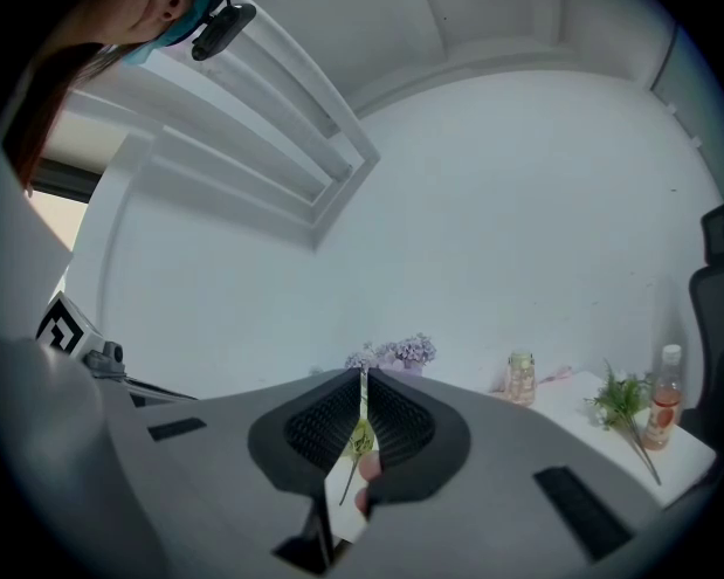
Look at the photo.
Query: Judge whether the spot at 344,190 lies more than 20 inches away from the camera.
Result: Yep.
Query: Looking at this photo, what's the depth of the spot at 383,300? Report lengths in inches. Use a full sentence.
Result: Seen from the camera, the spot at 383,300 lies at a depth of 32.1 inches.
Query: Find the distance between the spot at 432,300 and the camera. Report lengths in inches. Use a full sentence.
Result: The spot at 432,300 is at a depth of 27.8 inches.
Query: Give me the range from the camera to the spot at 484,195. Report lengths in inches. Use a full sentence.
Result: The estimated depth of the spot at 484,195 from the camera is 24.1 inches.
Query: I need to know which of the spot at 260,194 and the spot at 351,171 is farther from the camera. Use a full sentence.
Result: Of the spot at 260,194 and the spot at 351,171, the more distant from the viewpoint is the spot at 351,171.
